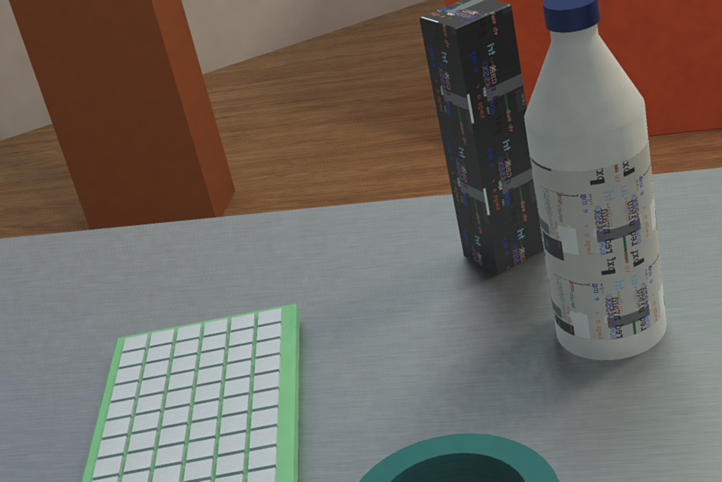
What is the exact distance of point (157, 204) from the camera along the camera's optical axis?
2656 mm

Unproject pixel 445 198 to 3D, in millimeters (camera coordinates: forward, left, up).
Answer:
(977, -67, 34)

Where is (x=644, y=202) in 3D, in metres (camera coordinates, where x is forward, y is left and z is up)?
(0.711, -0.164, 0.022)

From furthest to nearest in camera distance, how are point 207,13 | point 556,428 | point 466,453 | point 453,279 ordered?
point 207,13 → point 453,279 → point 556,428 → point 466,453

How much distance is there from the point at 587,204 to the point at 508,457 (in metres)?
0.162

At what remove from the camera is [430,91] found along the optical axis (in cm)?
306.1

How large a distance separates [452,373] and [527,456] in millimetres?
160

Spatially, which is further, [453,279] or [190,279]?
[190,279]

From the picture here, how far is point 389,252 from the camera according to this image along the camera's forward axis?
36.23 inches

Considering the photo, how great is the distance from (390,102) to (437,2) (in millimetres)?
700

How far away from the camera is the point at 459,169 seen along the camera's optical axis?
84.5cm

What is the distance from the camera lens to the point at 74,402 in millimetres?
830

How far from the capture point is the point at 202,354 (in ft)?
2.685

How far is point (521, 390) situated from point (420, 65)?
2545 mm

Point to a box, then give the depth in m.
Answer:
(483,129), 0.813 m

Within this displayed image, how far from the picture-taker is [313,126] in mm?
3021

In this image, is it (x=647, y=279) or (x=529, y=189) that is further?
(x=529, y=189)

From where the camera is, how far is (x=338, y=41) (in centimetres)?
351.6
